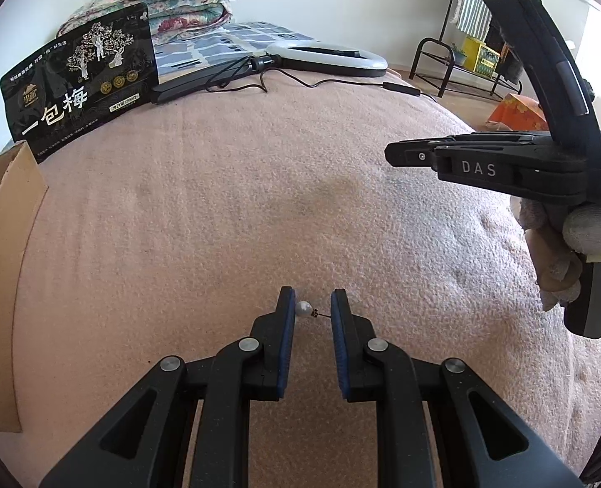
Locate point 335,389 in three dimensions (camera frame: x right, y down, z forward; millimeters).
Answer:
(16, 70, 108)

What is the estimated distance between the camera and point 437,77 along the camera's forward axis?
5.274ft

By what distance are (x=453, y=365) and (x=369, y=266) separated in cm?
9.3

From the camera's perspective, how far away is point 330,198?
0.595 feet

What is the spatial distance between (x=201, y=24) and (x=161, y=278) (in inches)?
40.69

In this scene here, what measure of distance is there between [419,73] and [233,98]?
203.6cm

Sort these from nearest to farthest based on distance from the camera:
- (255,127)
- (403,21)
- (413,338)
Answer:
(413,338)
(255,127)
(403,21)

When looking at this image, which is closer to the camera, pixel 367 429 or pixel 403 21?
pixel 367 429

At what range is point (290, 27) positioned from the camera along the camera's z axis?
1149mm

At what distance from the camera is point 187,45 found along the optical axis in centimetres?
58.2

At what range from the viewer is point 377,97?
319mm

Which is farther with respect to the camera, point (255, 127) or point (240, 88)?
point (240, 88)

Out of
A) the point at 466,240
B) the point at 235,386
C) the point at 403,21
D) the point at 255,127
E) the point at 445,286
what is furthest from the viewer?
the point at 403,21

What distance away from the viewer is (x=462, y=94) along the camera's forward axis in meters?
1.504

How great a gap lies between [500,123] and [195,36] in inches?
64.91

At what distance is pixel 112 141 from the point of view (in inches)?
8.52

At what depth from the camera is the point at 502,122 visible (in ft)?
3.395

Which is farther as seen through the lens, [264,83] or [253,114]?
[264,83]

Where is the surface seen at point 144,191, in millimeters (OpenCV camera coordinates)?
(-124, -39, 173)

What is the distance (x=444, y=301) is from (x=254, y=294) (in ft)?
0.376

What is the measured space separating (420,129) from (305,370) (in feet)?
0.961

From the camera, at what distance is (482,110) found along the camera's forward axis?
1369 mm

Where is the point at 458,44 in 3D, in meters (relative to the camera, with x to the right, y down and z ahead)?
(1.214, -1.539, 1.239)
